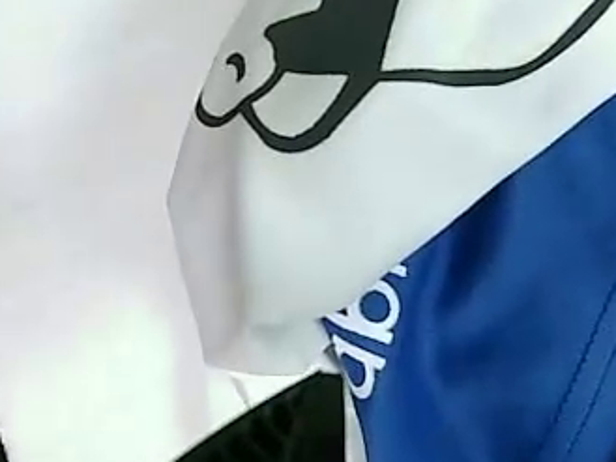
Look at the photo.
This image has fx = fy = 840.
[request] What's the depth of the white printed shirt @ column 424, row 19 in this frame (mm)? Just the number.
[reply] 166
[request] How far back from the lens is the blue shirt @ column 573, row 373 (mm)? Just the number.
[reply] 192
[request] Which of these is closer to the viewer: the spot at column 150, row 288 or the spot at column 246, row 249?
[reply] spot at column 246, row 249
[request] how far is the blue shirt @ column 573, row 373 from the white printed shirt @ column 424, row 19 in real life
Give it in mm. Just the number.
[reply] 88
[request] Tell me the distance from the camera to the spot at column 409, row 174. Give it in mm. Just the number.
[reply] 164
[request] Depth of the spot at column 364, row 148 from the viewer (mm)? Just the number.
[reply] 160
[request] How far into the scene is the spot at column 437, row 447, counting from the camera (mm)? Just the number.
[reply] 200
